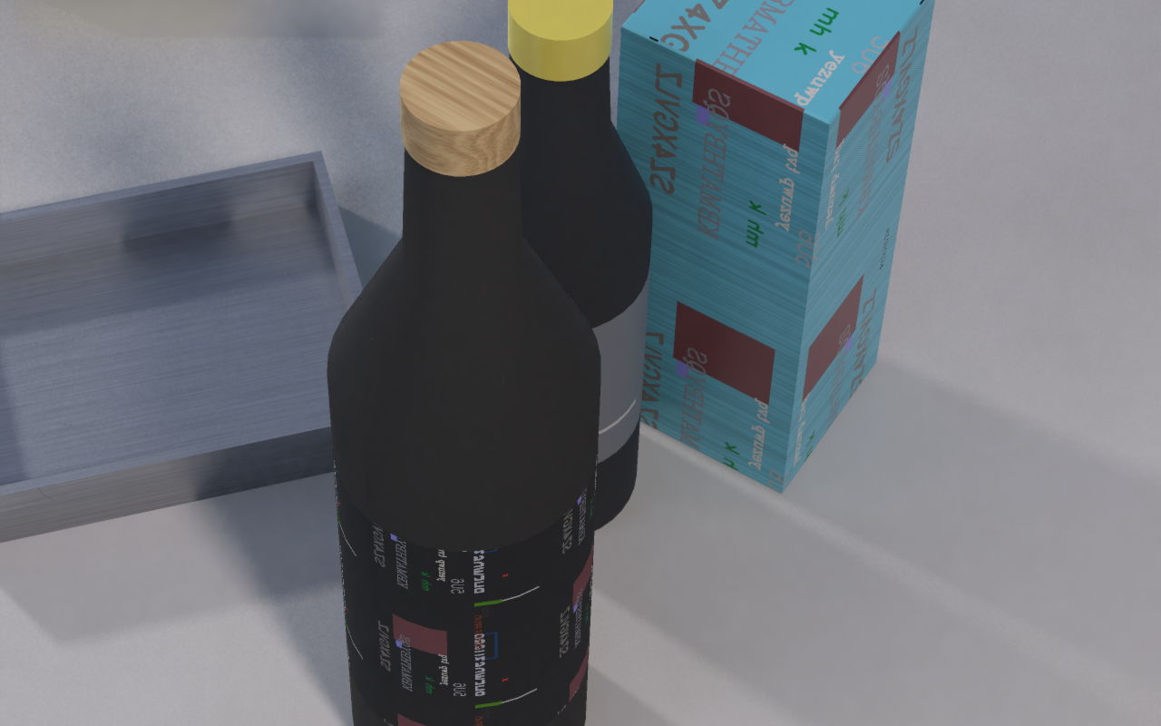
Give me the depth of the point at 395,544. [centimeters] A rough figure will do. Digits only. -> 86
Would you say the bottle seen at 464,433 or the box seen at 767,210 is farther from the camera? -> box
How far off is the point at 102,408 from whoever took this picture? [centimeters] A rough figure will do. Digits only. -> 107
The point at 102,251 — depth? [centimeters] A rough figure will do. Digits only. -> 111
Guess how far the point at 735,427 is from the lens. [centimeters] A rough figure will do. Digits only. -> 104
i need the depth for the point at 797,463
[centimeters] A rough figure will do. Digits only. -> 105
